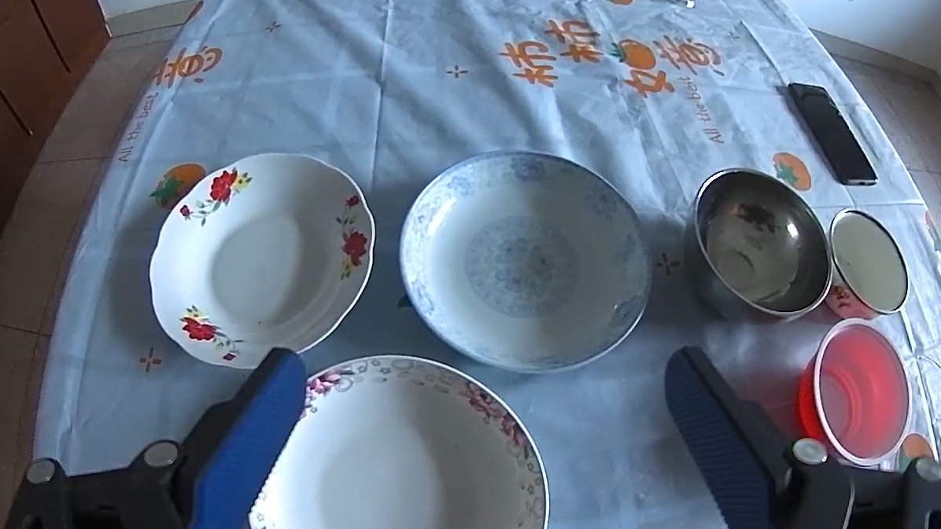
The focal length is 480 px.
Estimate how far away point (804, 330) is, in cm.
33.2
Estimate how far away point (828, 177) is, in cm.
43.6
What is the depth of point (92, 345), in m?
0.283
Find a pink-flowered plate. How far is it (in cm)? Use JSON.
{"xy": [262, 255], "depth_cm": 33.9}
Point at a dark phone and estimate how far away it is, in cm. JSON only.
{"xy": [813, 103], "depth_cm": 49.4}
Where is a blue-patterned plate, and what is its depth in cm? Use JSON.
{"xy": [525, 259], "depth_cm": 35.1}
